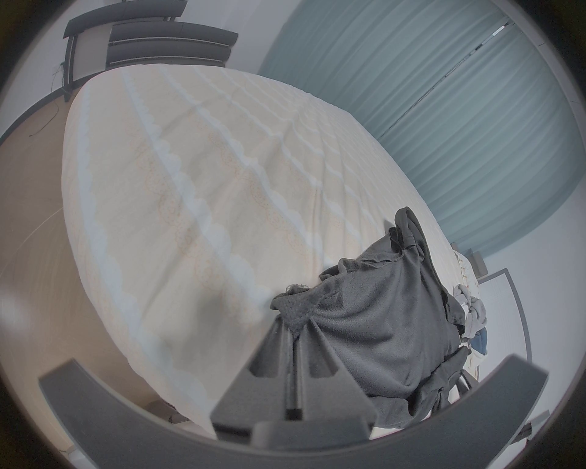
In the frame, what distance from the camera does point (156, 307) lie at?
0.228 feet

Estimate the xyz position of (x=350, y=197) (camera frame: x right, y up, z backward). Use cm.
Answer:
(9.3, 5.9, -24.3)

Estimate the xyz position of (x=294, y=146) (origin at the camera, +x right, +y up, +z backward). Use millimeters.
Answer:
(4, 138, -229)

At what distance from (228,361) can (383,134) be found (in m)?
1.690

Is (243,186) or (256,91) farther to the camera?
(256,91)

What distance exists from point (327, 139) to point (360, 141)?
331 millimetres

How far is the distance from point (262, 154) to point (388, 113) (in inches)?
61.05

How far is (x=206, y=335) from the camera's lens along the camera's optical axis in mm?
78

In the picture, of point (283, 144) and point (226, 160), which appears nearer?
point (226, 160)

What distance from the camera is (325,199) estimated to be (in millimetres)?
202

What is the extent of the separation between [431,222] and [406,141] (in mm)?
860

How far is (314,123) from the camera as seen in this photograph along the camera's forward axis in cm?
34.2

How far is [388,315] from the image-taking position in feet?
0.497

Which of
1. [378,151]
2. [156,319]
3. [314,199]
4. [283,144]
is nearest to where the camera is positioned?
[156,319]

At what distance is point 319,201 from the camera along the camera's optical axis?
0.193m

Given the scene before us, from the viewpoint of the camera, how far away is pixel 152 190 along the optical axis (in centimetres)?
9.3

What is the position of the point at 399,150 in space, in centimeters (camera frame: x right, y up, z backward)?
(96.4, 74.8, -114.6)

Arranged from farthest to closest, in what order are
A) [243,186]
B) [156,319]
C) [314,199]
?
1. [314,199]
2. [243,186]
3. [156,319]

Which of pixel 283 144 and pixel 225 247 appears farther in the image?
pixel 283 144

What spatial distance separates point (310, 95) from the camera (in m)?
0.590

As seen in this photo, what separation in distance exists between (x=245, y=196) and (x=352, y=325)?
0.482ft

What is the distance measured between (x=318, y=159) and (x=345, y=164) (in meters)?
0.088

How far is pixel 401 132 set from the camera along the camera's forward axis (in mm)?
1059
